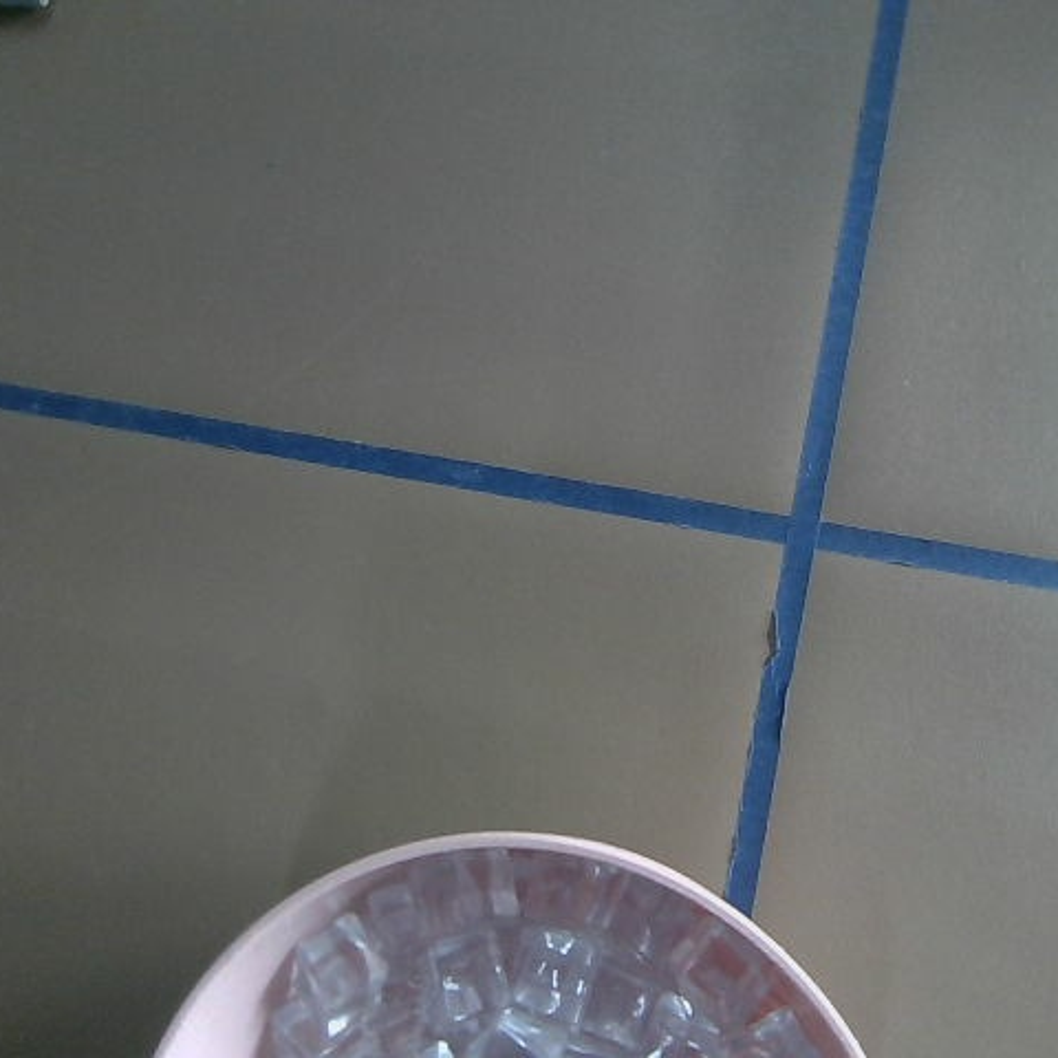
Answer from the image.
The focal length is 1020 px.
gripper opening for the ice located at (x=554, y=959) ... 0.8 inches
the ice located at (x=554, y=959) distance from lens ... 11.0 inches
the pink bowl located at (x=219, y=1023) range from camera ... 11.0 inches
